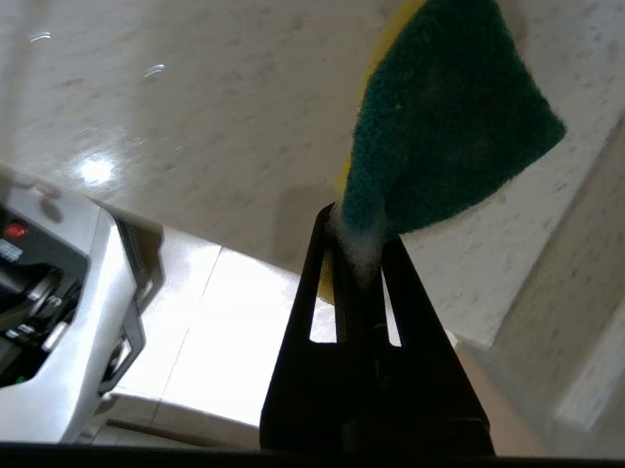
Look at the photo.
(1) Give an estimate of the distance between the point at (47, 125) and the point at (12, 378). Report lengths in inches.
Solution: 36.4in.
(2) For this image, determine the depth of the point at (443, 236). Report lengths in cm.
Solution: 17.6cm.
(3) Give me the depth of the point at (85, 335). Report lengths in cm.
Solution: 78.9cm.
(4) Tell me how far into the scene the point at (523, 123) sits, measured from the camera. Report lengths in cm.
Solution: 11.8cm.
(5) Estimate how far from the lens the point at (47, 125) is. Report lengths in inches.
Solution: 5.4in.
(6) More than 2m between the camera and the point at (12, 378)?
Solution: No.
